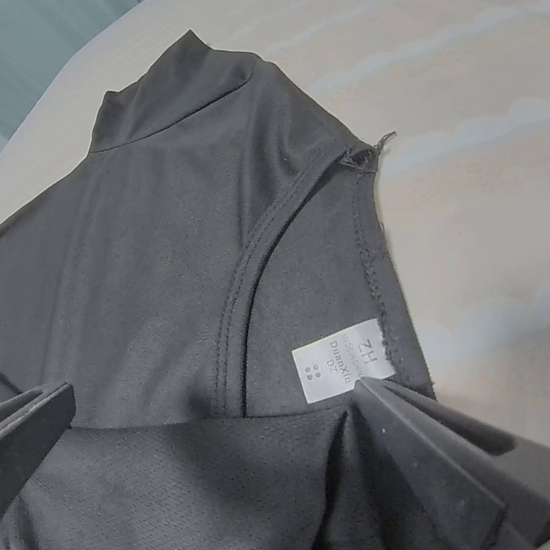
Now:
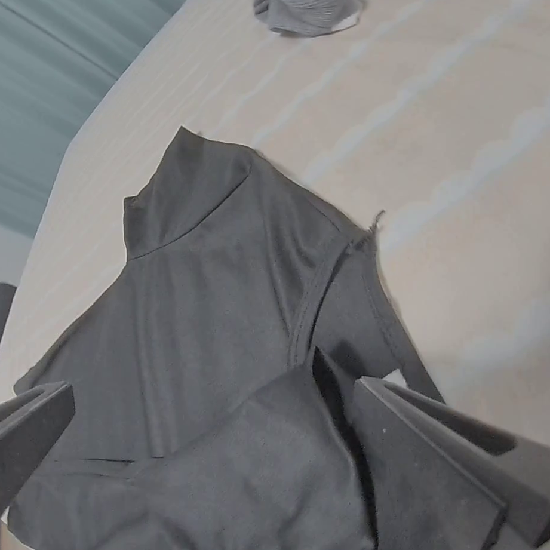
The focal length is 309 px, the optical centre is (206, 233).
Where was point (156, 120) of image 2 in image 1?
[168, 33]
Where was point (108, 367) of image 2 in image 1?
[34, 262]
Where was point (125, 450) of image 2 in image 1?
[22, 354]
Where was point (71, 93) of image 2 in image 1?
[93, 8]
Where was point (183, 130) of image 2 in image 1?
[190, 33]
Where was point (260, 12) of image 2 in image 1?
out of view
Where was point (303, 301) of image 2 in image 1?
[271, 211]
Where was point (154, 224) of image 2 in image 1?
[129, 120]
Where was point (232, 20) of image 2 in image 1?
out of view
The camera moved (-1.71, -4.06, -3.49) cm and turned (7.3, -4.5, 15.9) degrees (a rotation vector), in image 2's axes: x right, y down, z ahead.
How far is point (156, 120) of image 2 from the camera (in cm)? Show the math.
Same point in image 1: (168, 33)
Lens distortion: too large to triangulate
Depth by eye: about 51.6 cm
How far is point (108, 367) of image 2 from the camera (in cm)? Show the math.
Same point in image 1: (34, 262)
Lens distortion: too large to triangulate
Depth by eye: about 29.6 cm
